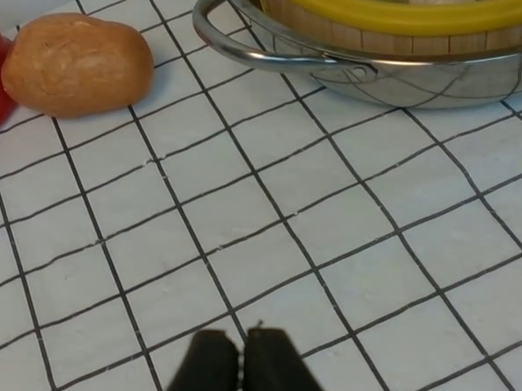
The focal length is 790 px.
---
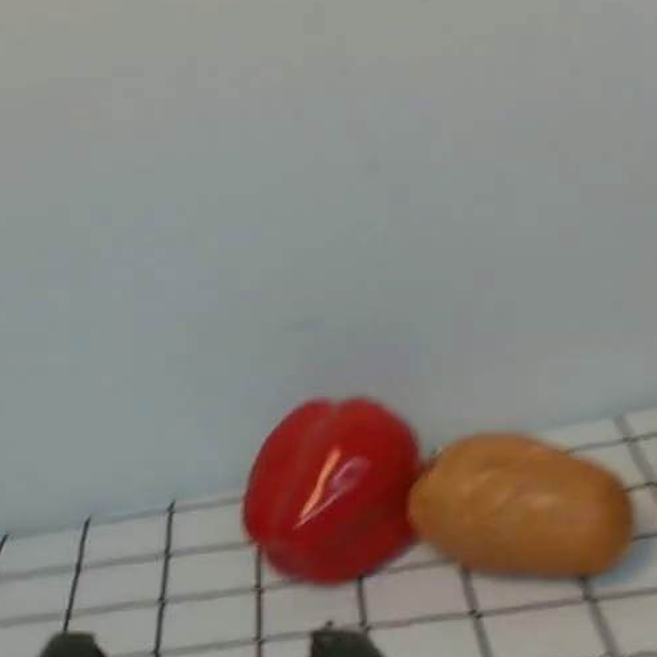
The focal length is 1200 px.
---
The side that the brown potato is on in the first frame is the left.
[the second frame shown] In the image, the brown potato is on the right.
